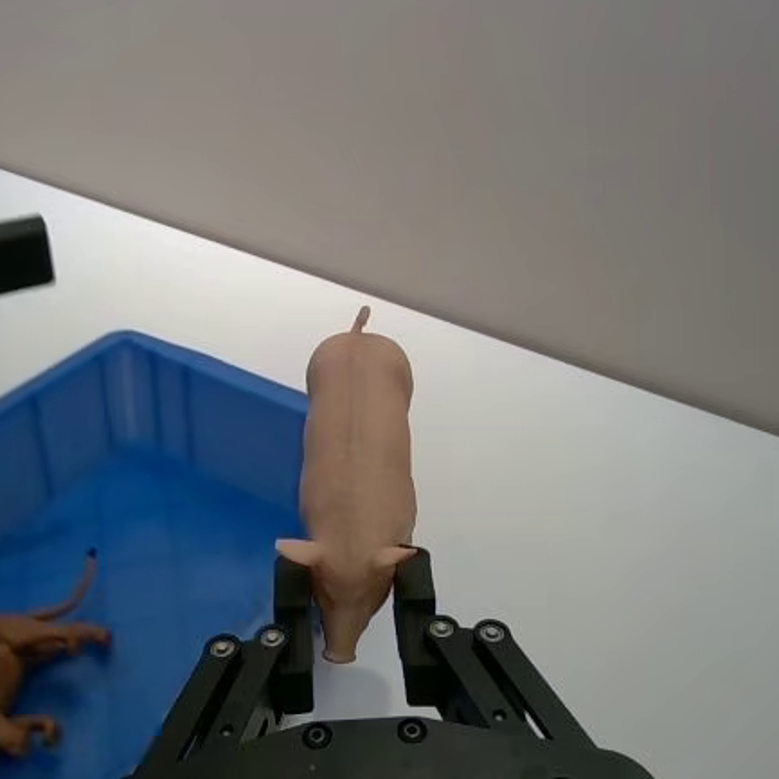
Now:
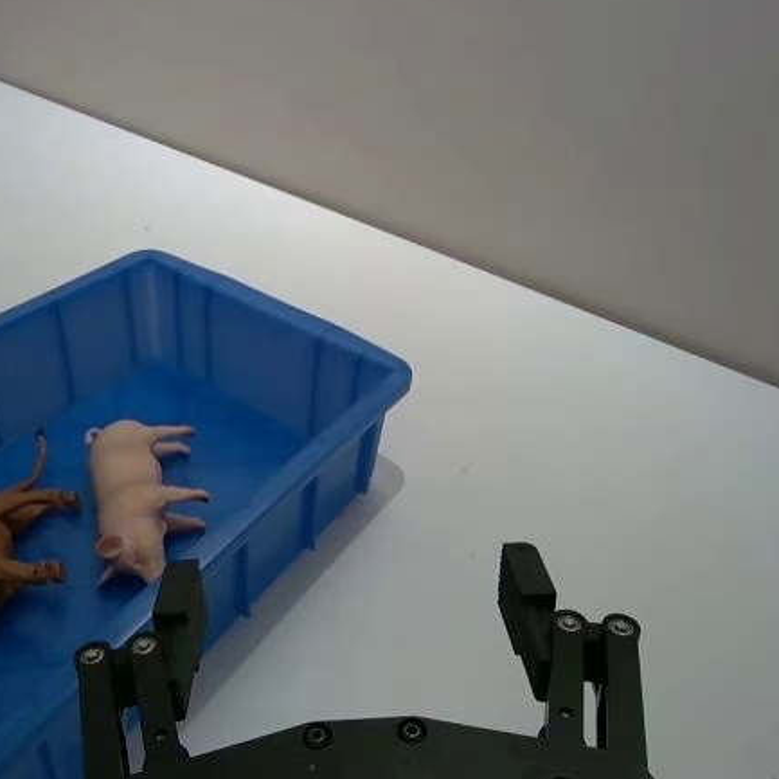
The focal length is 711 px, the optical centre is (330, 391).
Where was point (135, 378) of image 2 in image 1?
[114, 465]
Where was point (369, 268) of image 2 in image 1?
[337, 331]
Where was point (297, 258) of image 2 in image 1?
[265, 325]
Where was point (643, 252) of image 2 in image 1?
[603, 301]
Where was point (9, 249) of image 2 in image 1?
out of view
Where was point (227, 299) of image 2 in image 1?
[207, 381]
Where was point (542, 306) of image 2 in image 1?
[510, 359]
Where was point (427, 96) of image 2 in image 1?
[382, 160]
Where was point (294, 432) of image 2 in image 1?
[283, 510]
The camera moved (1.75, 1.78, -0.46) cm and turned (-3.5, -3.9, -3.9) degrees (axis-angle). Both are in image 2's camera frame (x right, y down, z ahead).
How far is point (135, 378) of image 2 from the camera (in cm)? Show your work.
Match in image 1: (114, 465)
Lens distortion: small
Without the rotation = (114, 465) rotated by (3.5, 3.9, 3.9) degrees = (164, 408)
Parallax in y = 408 - 378 = 30 px
Pixels from centre = 408 - 391 = 17 px
Depth = (focal length × move down - pixels from centre × move ahead) / parallax = (711 × 1.78 - 17 × (-0.46)) / 30 = (1265.58 - (-7.82)) / 30 = 1273.4 / 30 = 42.4 cm
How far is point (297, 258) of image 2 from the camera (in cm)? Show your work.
Match in image 1: (265, 325)
Lens distortion: small
Without the rotation = (265, 325) rotated by (3.5, 3.9, 3.9) degrees = (319, 279)
Parallax in x = 319 - 297 = 22 px
Pixels from centre = 319 - 330 = -11 px
Depth = (focal length × move right - pixels from centre × move ahead) / parallax = (711 × 1.75 - (-11) × (-0.46)) / 22 = (1244.25 - 5.06) / 22 = 1239.19 / 22 = 56.3 cm
